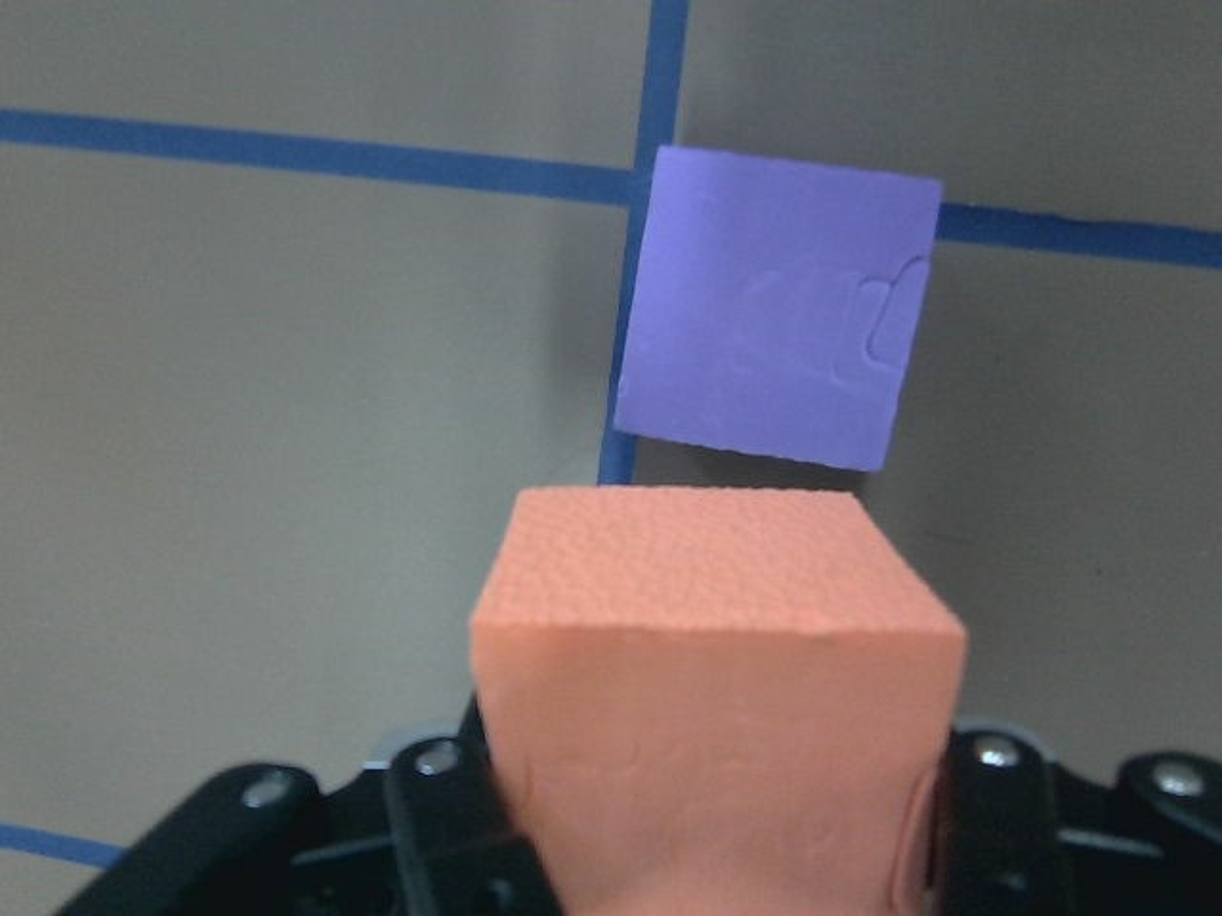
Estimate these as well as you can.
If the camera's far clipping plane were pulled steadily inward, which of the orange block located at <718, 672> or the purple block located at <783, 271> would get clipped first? the purple block
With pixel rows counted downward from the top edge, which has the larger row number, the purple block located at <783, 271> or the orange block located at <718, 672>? the orange block
